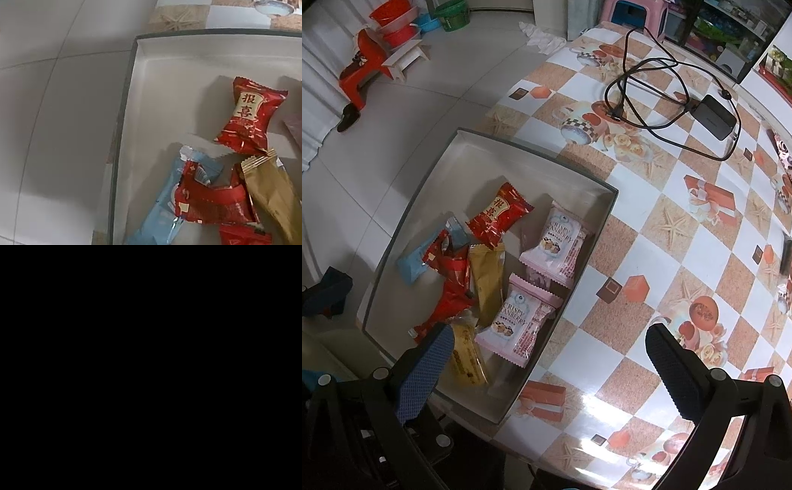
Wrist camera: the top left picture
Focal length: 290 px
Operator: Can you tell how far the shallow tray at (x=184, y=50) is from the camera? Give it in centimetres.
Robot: 26.7
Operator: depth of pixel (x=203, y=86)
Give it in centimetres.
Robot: 25.6
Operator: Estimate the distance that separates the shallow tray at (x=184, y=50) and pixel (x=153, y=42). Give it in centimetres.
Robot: 3.1
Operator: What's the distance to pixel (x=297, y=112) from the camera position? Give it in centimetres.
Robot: 22.1
